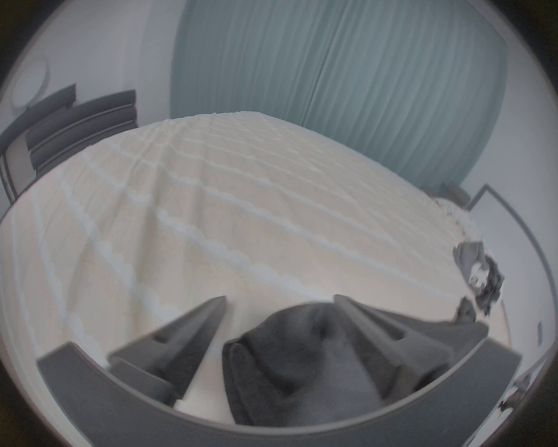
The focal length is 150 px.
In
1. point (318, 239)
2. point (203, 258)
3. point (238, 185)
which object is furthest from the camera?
point (238, 185)

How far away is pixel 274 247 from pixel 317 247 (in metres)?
0.058

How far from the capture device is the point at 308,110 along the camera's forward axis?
108.1 centimetres

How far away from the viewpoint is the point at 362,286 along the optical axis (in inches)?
6.47

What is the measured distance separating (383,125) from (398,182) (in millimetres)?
647

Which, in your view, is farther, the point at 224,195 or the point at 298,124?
the point at 298,124

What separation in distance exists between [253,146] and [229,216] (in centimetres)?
27.7

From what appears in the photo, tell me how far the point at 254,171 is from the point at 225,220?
141 millimetres

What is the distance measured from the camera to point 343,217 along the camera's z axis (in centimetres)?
25.5

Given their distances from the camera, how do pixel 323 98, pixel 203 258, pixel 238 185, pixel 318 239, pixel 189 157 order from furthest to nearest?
pixel 323 98 > pixel 189 157 > pixel 238 185 > pixel 318 239 > pixel 203 258

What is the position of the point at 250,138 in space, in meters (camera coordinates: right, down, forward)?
(-0.085, -0.261, 0.425)

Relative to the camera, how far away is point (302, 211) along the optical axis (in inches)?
9.14

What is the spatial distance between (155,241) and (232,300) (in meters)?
0.099

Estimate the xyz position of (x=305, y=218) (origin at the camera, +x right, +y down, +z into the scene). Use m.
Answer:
(0.041, -0.007, 0.223)

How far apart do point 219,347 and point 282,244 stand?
0.402 feet

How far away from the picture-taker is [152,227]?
0.444 ft

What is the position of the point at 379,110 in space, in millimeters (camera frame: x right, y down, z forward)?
(824, -909, 891)

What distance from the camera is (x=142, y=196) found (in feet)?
0.515

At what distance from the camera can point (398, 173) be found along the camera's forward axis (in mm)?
1134

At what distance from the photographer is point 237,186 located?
0.752 feet

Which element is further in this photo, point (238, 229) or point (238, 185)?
point (238, 185)

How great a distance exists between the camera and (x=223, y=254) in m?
0.145

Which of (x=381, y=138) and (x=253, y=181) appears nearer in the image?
(x=253, y=181)
